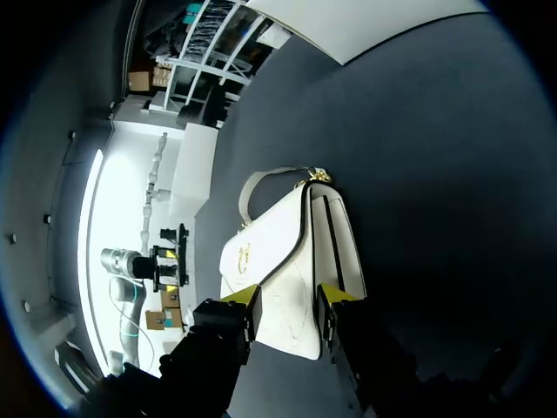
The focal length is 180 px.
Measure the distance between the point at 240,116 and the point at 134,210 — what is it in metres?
2.87

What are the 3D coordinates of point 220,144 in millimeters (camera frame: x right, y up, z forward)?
(-243, 256, 597)

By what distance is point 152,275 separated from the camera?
42.6cm

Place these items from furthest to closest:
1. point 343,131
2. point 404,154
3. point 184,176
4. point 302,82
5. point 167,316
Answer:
1. point 167,316
2. point 184,176
3. point 302,82
4. point 343,131
5. point 404,154

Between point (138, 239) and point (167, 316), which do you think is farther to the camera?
point (138, 239)

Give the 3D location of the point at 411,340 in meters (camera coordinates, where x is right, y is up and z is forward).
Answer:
(0.092, -0.093, 0.091)

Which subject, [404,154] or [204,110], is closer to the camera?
[404,154]

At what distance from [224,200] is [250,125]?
198 mm

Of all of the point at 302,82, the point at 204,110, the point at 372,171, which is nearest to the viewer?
the point at 372,171

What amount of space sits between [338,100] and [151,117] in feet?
12.48

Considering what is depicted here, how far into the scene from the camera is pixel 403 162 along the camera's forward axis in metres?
0.12

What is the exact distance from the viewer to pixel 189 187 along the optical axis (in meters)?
0.57

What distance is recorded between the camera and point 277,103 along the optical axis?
0.984 ft

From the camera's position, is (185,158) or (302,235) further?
(185,158)

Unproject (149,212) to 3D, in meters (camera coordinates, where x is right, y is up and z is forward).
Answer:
(-1.613, 0.046, 1.697)

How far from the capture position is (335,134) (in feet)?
0.59

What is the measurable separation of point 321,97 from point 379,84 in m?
0.09

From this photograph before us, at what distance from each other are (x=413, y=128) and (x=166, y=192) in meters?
2.36

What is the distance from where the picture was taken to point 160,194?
181.0cm

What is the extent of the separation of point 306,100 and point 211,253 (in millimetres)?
468

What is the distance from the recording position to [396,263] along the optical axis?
0.386ft

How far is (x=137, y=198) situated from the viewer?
7.342 ft

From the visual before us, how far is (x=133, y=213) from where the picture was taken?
215.7cm
